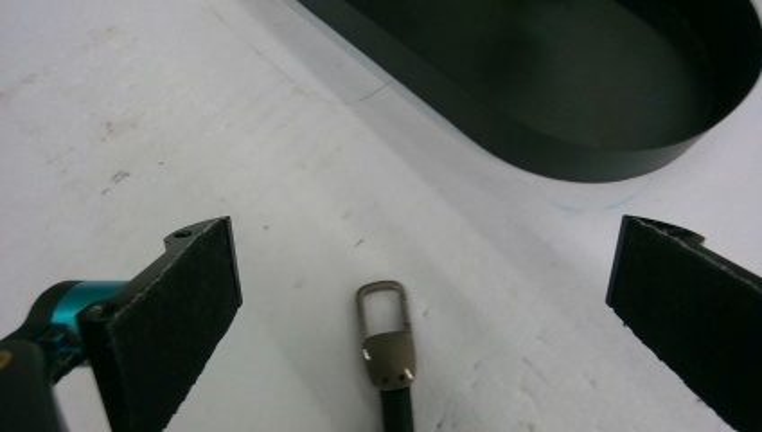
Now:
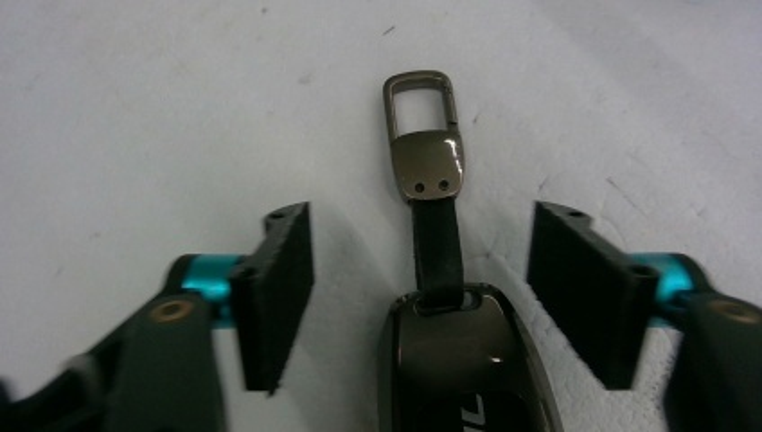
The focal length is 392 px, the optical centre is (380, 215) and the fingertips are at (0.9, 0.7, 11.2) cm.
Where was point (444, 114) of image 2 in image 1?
[401, 315]
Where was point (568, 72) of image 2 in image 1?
[491, 273]
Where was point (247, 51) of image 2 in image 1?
[253, 262]
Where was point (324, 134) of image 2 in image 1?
[312, 330]
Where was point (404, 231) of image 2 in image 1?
[377, 412]
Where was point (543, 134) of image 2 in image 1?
[475, 323]
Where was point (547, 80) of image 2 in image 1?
[476, 279]
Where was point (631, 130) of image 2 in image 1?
[538, 317]
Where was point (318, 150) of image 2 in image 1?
[309, 343]
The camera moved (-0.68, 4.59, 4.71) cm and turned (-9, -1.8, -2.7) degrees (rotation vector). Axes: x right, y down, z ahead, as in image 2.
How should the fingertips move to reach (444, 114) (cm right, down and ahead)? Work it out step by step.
Same point in image 1: (401, 315)
Lens distortion: small
Corrected for the turn = (401, 315) rotated by (9, 1.8, 2.7) degrees = (409, 253)
Disparity in y = 253 - 114 = 139 px
Pixels from centre = 253 - 215 = 38 px
Depth = (focal length × move down - pixels from centre × move ahead) / disparity = (392 × 4.59 - 38 × 4.71) / 139 = (1799.28 - 178.98) / 139 = 1620.3 / 139 = 11.7 cm
Right of the camera = (x - centre x) × depth / focal length = (444 - 380) × 11.7 / 392 = 1.9 cm
Down from the camera = (y - centre y) × depth / focal length = (114 - 215) × 11.7 / 392 = -3.0 cm
Offset = (right, down, depth) - fingertips = (1.9, -3.0, 11.7) - (0.9, 0.7, 11.2) = (1.0, -3.7, 0.5) cm
Between the fingers? no
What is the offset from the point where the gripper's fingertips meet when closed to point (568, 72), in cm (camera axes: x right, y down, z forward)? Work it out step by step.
Same point in image 1: (491, 273)
Lens distortion: small
Corrected for the turn = (491, 273) rotated by (9, 1.8, 2.7) degrees = (502, 217)
Disparity in y = 217 - 72 = 145 px
Pixels from centre = 217 - 215 = 2 px
Depth = (focal length × move down - pixels from centre × move ahead) / disparity = (392 × 4.59 - 2 × 4.71) / 145 = (1799.28 - 9.42) / 145 = 1789.86 / 145 = 12.3 cm
Right of the camera = (x - centre x) × depth / focal length = (568 - 380) × 12.3 / 392 = 5.9 cm
Down from the camera = (y - centre y) × depth / focal length = (72 - 215) × 12.3 / 392 = -4.5 cm
Offset = (right, down, depth) - fingertips = (5.9, -4.5, 12.3) - (0.9, 0.7, 11.2) = (5.0, -5.2, 1.1) cm
Between the fingers? no
